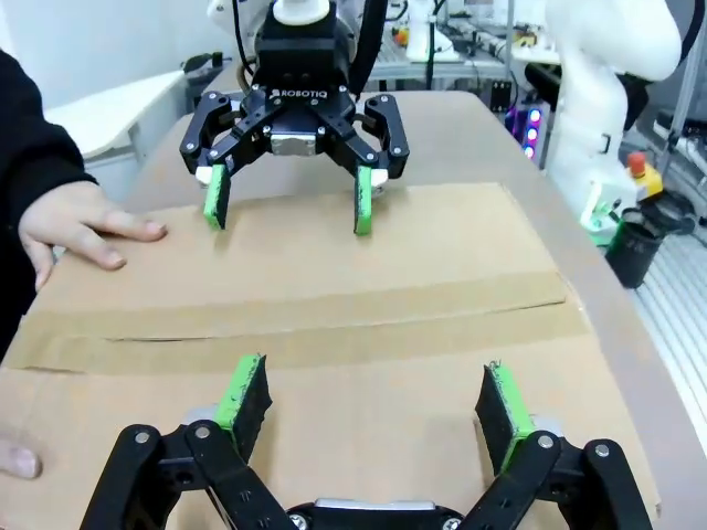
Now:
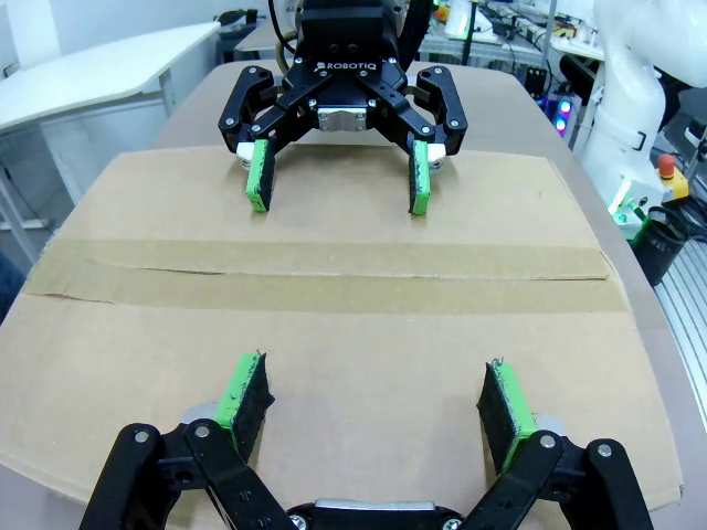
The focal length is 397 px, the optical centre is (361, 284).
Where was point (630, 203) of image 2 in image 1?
[603, 207]
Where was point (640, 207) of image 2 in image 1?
[613, 210]
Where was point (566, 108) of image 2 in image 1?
[535, 117]
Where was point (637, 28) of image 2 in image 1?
[589, 28]
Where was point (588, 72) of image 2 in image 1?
[553, 78]
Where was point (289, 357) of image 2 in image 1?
hidden
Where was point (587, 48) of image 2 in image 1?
[548, 54]
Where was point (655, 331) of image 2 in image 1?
[633, 342]
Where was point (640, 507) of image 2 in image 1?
on the gripper
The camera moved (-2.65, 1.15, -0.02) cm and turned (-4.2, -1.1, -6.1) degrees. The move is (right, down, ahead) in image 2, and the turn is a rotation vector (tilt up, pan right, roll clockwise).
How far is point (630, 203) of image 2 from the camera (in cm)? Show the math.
Match in image 1: (603, 207)
Lens distortion: too large to triangulate
Estimated depth: about 58.7 cm
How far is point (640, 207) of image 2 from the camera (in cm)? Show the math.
Match in image 1: (613, 210)
Lens distortion: too large to triangulate
Estimated depth: about 59.4 cm
